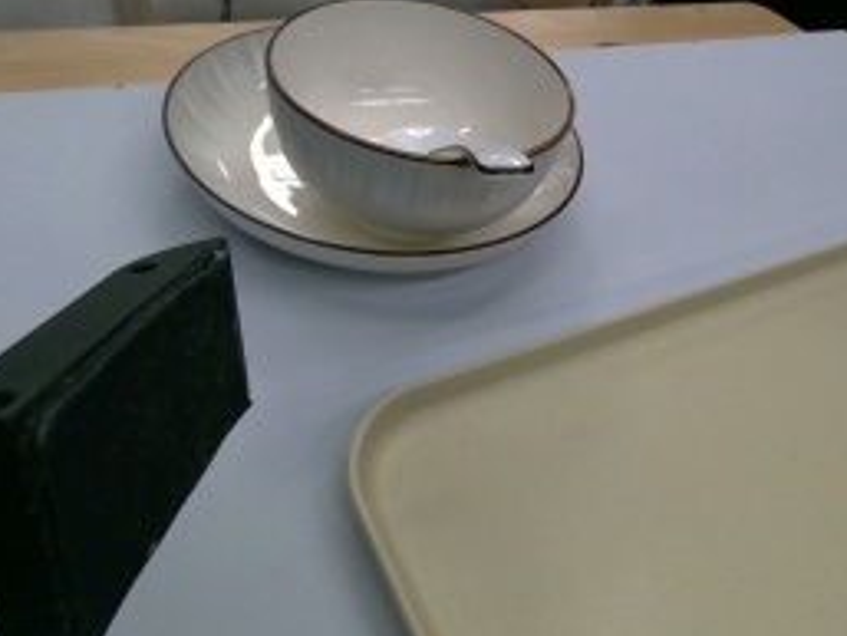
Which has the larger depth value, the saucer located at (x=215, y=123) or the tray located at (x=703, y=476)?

saucer

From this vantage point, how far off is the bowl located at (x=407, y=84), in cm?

31.7

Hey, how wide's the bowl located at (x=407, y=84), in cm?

10.7

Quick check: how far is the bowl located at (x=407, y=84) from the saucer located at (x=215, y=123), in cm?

8.5

